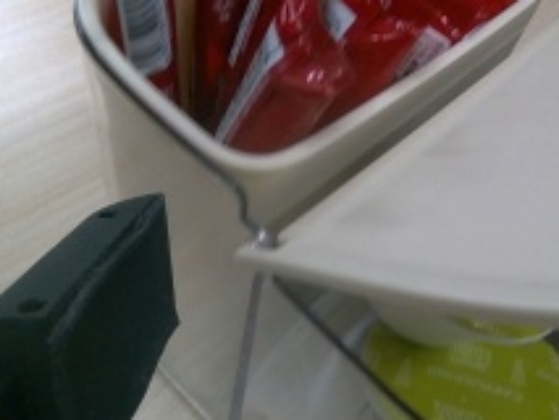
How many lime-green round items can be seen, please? There is one lime-green round item in view.
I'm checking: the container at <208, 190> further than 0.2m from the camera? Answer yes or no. no
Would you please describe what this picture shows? A dark gripper finger is beside a cream-coloured container filled with shiny red packets, with a pale panel and a lime-green round item to the right, all on a light surface.
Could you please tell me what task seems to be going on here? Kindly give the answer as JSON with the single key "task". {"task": "reaching toward a container, possibly to handle it or the packets inside"}
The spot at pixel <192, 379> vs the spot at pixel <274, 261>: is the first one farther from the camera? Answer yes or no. yes
